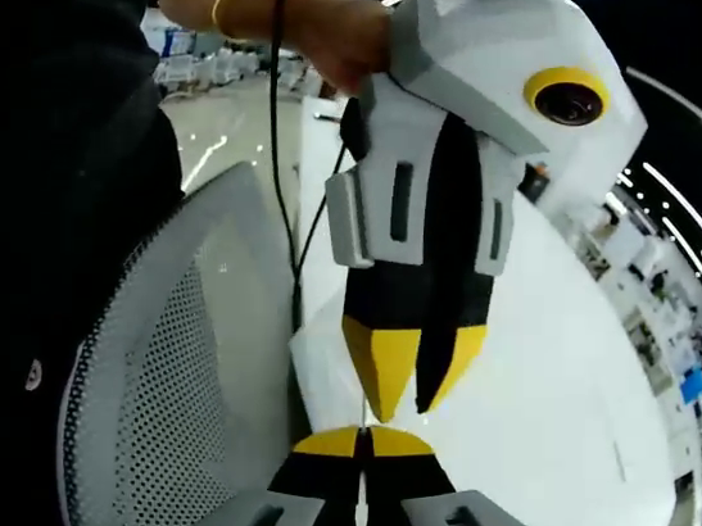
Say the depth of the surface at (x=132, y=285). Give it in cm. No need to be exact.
Roughly 11 cm.
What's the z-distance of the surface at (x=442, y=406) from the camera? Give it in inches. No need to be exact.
Depth: 10 in.
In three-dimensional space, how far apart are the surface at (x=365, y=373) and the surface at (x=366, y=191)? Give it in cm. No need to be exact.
Just about 6 cm.
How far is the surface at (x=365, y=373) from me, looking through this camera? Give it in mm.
I'd estimate 95 mm.
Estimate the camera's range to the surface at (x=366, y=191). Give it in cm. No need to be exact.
Close to 8 cm.
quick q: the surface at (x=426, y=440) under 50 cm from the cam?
yes
